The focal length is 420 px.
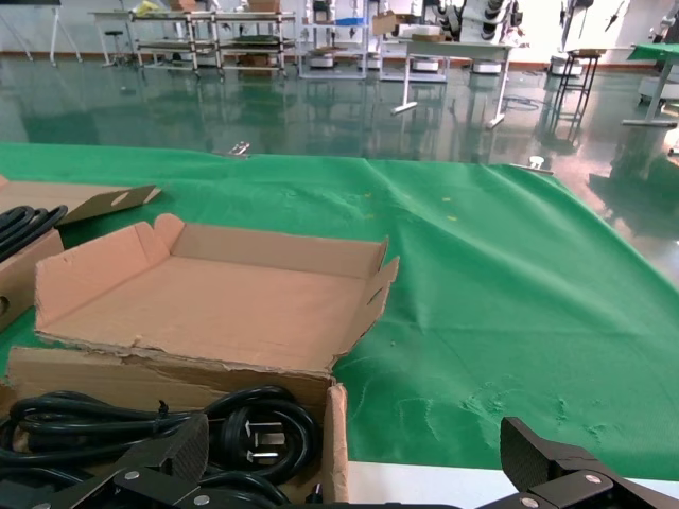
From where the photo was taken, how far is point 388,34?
10.867 feet

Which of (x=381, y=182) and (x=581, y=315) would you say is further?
(x=381, y=182)

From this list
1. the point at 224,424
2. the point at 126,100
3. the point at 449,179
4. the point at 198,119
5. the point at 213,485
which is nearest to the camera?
the point at 213,485

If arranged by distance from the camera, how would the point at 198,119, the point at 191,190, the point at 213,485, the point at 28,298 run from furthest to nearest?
the point at 198,119 > the point at 191,190 > the point at 28,298 > the point at 213,485

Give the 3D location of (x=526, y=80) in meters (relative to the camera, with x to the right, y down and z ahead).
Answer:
(1.963, -1.870, 4.371)

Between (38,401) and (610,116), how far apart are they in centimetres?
429.3

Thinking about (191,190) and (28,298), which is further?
(191,190)

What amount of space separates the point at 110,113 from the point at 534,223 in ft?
13.39

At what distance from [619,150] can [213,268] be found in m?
3.33

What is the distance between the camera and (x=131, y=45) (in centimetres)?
512.1

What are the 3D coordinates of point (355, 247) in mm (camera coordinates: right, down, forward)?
(15, -9, 437)

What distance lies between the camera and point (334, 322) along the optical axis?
1.113 feet

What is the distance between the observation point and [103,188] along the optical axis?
60.8 centimetres

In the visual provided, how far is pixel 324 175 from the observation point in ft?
2.16

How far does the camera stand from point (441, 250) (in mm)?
469

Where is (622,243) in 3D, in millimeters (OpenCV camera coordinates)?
(329, -15, 483)

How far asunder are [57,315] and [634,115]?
436.4 centimetres

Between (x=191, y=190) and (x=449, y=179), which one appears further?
(x=449, y=179)

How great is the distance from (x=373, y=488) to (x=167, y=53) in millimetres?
5905

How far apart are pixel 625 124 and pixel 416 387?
13.005 ft

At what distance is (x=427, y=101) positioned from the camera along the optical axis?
3840 mm

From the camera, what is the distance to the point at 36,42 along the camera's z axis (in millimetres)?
5304

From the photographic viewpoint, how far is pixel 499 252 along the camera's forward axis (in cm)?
46.6
